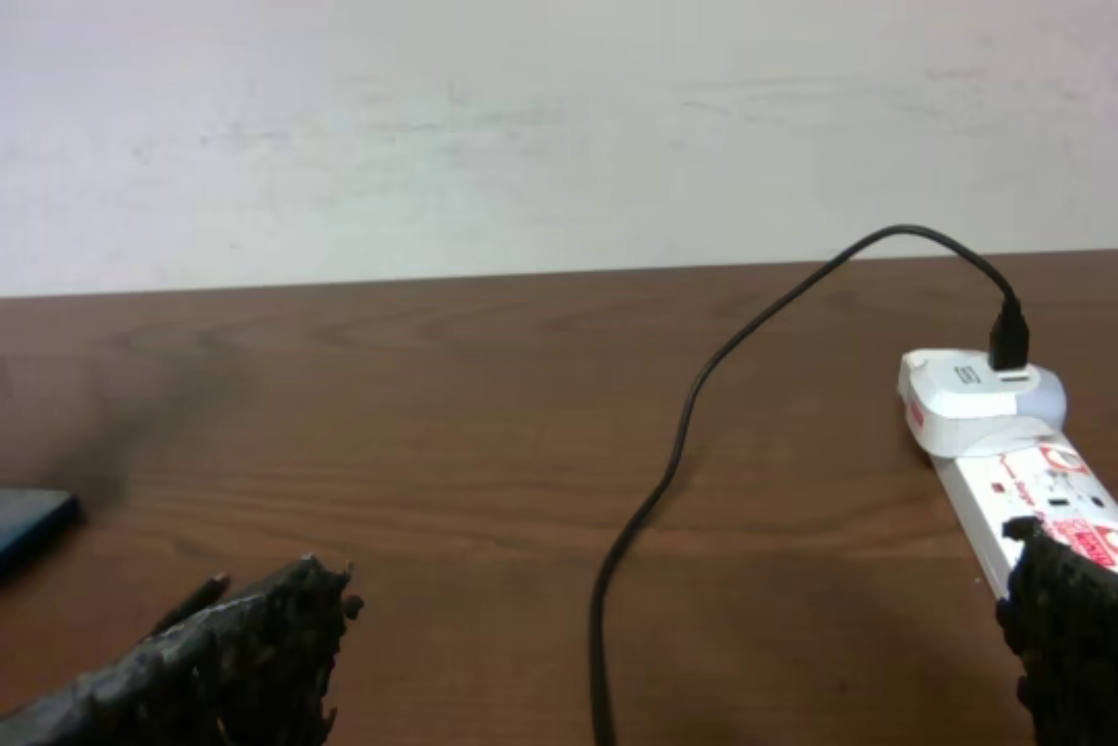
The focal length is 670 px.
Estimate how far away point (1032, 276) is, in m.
0.541
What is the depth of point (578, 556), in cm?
32.6
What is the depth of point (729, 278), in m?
0.586
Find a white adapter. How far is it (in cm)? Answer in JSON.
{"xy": [984, 413], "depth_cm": 32.0}
